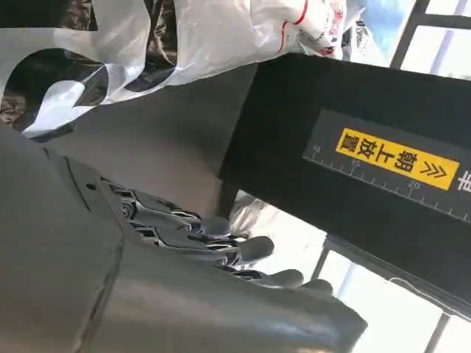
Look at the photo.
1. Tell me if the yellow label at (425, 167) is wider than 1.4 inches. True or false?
false
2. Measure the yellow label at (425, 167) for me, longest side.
3.6 inches
